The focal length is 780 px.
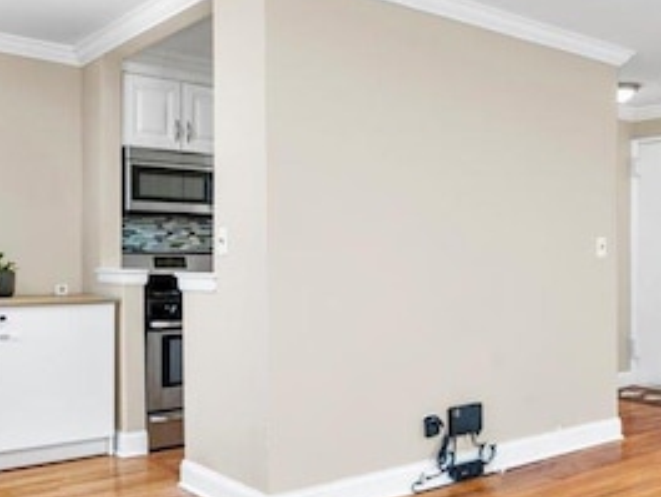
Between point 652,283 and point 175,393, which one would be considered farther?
point 652,283

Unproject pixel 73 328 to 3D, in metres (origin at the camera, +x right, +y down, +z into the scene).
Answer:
(-1.36, 0.44, 4.59)

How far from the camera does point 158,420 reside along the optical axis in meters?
4.81

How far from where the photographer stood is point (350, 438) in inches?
138

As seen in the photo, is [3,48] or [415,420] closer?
[415,420]

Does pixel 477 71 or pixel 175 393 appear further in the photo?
pixel 175 393

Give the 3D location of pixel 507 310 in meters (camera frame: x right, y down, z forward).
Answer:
(0.96, 0.33, 4.08)

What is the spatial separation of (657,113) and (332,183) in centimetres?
392

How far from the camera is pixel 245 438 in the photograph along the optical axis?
345 centimetres

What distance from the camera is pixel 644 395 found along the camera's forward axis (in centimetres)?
579

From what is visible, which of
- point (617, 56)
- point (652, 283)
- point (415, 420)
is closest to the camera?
point (415, 420)

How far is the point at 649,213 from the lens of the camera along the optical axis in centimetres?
621

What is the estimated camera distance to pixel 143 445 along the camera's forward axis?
15.6ft

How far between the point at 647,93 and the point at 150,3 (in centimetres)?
370

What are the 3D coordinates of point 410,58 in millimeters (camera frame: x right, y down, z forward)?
(400, -908, 3762)

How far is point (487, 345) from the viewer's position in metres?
3.99

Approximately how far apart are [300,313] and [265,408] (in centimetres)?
42

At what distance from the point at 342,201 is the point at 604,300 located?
199cm

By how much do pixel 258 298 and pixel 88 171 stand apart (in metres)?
2.21

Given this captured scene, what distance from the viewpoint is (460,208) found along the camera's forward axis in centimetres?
391

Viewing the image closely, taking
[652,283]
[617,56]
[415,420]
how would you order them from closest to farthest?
[415,420] < [617,56] < [652,283]

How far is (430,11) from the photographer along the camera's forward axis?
382 centimetres

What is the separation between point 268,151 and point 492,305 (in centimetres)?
147
